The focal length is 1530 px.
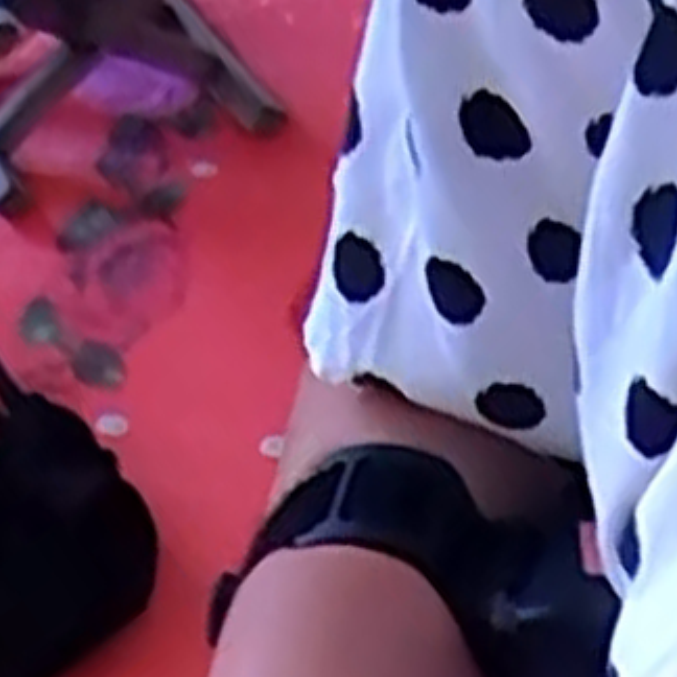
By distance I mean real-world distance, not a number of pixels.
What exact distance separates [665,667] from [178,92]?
1.069m

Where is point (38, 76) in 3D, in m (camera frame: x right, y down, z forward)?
(-0.234, -0.204, 1.205)

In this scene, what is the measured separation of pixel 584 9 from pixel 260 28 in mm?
1113

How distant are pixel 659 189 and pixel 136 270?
0.871 m

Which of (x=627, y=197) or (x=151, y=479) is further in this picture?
(x=151, y=479)

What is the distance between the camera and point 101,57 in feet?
3.993

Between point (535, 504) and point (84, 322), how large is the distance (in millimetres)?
735

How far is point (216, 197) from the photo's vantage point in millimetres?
1195

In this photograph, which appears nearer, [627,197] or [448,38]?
[627,197]

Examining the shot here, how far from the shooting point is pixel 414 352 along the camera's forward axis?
0.361m

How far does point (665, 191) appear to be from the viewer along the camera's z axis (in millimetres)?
269

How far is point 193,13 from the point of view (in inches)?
51.55

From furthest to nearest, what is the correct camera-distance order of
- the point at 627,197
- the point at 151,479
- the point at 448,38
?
the point at 151,479, the point at 448,38, the point at 627,197

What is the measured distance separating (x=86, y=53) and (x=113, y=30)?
3.1 centimetres

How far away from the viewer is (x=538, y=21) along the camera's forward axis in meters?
0.300

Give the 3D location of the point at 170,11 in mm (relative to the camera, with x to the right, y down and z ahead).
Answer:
(-139, -267, 1279)

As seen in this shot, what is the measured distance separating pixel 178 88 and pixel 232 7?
4.91 inches

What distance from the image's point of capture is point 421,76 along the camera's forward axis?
0.327 m

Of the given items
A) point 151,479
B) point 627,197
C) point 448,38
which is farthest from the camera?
point 151,479

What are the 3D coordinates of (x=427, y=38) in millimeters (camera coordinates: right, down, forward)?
(18, -61, 322)

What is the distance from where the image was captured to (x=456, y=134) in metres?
0.332

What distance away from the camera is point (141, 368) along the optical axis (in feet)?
3.462
